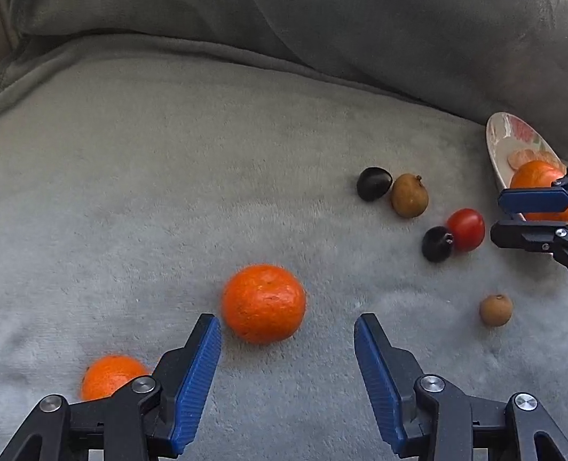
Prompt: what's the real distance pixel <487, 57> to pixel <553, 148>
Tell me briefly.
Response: Close to 241 mm.

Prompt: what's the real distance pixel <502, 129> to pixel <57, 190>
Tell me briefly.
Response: Close to 395 mm.

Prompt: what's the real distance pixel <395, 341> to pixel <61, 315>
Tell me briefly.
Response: Close to 190 mm.

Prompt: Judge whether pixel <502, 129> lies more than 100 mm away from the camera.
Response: Yes.

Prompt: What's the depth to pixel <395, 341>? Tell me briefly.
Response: 182 mm, roughly.

